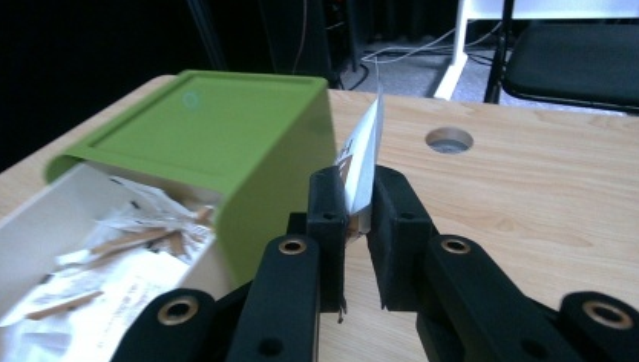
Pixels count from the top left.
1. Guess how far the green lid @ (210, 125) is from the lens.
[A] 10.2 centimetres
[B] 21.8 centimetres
B
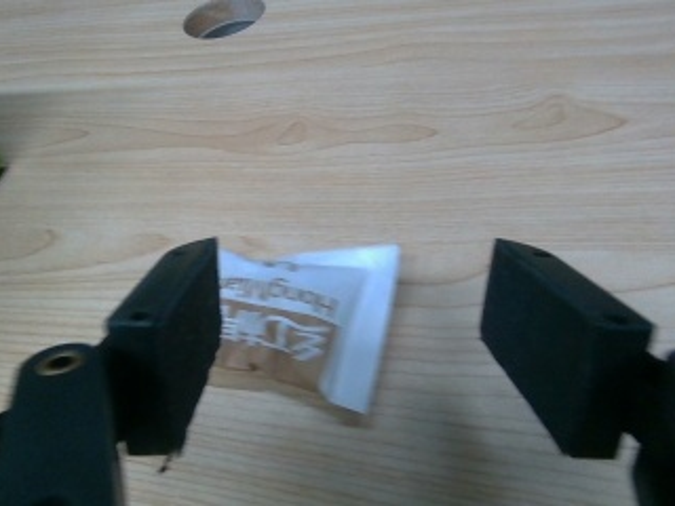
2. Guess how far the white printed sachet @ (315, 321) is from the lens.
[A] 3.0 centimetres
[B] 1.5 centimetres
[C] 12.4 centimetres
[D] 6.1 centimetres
C
